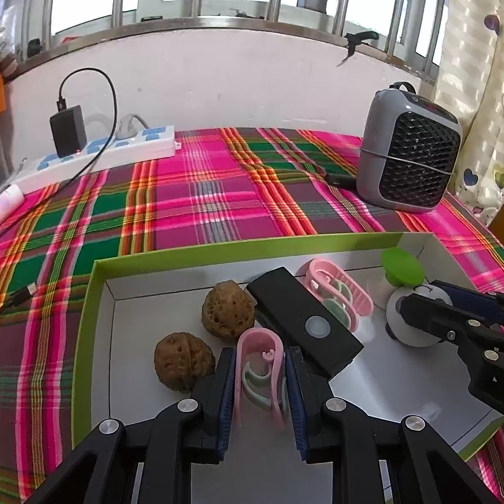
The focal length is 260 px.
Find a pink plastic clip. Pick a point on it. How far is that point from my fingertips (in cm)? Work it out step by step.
Where the fingertips would meet: at (259, 356), depth ≈ 13.1 cm
Pink plastic clip: at (322, 273), depth ≈ 16.1 cm
Forward = object depth - fingertip depth = 16.1 - 13.1 = 3.0 cm
Right of the fingertips ≈ 3.9 cm
Down from the fingertips ≈ -4.5 cm
Straight-line distance = sqrt(forward^2 + right^2 + down^2) = sqrt(3.0^2 + 3.9^2 + (-4.5)^2) = 6.7 cm
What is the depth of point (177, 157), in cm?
28.8
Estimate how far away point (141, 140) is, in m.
0.269
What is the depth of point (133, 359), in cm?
12.4
